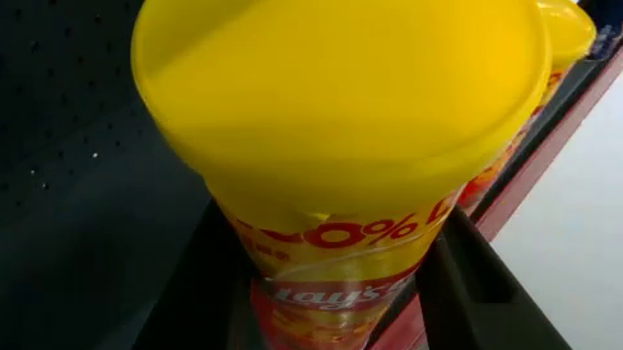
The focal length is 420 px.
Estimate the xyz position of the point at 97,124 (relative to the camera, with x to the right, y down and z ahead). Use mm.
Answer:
(-196, -47, 374)

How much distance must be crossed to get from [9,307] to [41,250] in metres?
0.052

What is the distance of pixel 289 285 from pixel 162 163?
0.352 metres

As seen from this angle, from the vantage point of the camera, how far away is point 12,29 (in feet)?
0.941

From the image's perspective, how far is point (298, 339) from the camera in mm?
122

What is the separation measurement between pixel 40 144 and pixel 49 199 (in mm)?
58

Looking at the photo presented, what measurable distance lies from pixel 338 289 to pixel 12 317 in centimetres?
34.0

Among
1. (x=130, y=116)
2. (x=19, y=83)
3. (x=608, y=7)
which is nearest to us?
(x=19, y=83)

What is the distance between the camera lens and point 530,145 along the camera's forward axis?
44.7 centimetres

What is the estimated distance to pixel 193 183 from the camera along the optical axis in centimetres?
39.6

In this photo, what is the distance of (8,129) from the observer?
1.054 ft

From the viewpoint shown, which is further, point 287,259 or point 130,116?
point 130,116

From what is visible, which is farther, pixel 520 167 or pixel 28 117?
pixel 520 167

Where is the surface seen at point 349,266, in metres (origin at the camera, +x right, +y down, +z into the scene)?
(0.007, 0.017, 0.077)

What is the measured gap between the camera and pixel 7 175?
339 millimetres

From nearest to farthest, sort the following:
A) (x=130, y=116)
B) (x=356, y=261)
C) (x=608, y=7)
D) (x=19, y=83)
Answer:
(x=356, y=261) < (x=19, y=83) < (x=130, y=116) < (x=608, y=7)

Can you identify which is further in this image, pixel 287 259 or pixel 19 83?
pixel 19 83

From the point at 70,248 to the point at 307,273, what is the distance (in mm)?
343

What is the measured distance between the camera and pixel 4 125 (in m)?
0.319

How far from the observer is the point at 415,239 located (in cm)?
7.5

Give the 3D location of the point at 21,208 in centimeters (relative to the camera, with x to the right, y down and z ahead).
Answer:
(-26.2, 3.0, 36.1)

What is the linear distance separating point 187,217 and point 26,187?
0.471 feet

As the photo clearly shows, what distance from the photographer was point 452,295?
8.3 centimetres
